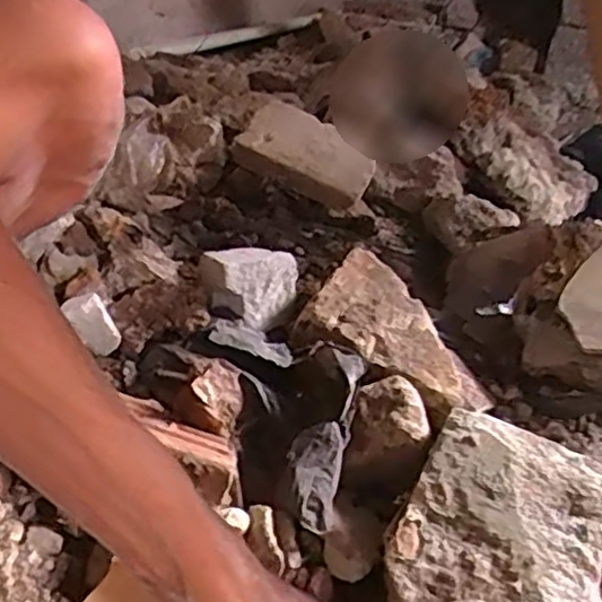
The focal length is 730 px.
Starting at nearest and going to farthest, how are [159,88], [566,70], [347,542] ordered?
[347,542], [159,88], [566,70]

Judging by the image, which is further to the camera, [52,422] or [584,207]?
[584,207]

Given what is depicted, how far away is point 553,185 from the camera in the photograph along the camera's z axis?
1111 millimetres

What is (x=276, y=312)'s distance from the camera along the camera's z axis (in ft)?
2.333

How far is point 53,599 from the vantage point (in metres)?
0.484

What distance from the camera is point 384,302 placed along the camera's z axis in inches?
28.23

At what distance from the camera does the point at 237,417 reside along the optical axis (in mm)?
606

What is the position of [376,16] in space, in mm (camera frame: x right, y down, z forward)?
(193, -727, 1842)

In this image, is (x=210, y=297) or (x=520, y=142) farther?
(x=520, y=142)

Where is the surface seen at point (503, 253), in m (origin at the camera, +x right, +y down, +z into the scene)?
(0.244, -0.058, 0.882)

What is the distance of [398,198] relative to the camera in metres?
0.973

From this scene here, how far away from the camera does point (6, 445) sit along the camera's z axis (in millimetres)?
306

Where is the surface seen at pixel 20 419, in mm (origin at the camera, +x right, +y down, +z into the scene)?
(-114, 48, 298)

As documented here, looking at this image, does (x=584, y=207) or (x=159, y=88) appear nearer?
(x=159, y=88)

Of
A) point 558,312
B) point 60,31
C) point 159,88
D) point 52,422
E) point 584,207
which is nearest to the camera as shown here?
point 52,422

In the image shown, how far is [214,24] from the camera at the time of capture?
1839 millimetres

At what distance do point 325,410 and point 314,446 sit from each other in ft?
0.110

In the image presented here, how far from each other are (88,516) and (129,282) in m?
0.387

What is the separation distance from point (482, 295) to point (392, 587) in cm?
44.0

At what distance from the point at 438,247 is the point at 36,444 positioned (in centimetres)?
70.4

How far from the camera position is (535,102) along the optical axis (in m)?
1.510

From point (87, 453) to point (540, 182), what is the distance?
91.8 cm

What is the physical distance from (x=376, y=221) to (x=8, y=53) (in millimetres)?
622
